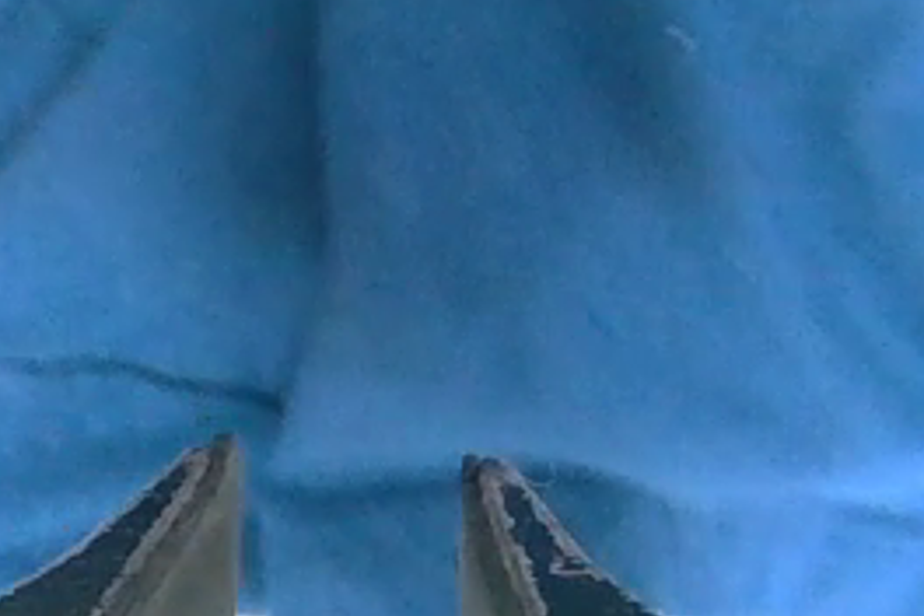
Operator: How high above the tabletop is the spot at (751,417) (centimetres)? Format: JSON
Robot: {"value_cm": 1.7}
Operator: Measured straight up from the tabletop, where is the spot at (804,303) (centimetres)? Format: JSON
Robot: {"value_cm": 1.5}
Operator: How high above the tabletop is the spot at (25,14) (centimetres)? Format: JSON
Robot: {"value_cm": 0.0}
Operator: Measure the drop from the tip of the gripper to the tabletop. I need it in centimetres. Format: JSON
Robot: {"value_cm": 5.3}
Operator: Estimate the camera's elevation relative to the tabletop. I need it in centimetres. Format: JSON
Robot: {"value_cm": 15.7}
